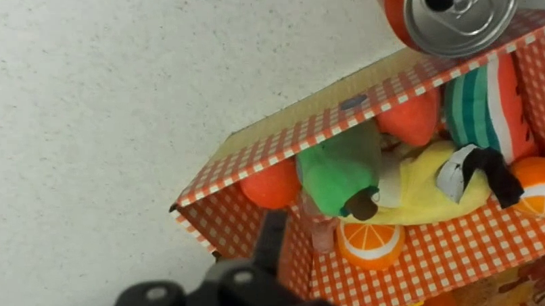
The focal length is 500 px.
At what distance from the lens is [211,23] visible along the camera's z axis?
1.159 feet

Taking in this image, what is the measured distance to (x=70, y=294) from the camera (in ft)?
1.677

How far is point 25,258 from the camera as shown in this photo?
48.1cm

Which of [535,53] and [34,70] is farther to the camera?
[34,70]

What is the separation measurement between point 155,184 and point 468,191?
0.841ft

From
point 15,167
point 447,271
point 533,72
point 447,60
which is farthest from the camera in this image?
point 15,167

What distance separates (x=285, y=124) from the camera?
34.5 centimetres

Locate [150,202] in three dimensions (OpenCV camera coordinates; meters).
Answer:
(-0.105, 0.043, 0.444)

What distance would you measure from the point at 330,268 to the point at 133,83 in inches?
8.69

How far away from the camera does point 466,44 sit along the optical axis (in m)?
0.235

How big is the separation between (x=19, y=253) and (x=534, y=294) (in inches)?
18.19

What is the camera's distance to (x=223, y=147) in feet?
1.235

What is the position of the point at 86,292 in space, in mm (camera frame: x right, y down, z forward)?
(-183, 138, 509)

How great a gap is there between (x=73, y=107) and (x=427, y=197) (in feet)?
0.902

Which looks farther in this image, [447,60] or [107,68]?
[107,68]

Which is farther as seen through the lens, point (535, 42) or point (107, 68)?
point (107, 68)

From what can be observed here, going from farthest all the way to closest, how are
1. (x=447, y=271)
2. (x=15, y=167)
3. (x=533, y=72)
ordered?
(x=15, y=167) → (x=447, y=271) → (x=533, y=72)

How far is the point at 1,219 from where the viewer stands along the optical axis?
45.4 centimetres

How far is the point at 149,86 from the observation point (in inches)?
14.99

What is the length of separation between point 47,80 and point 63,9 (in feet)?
0.187

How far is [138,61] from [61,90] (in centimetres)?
6.3

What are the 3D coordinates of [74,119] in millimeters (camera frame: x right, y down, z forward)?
(-150, -25, 397)

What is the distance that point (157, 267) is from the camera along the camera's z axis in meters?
0.490
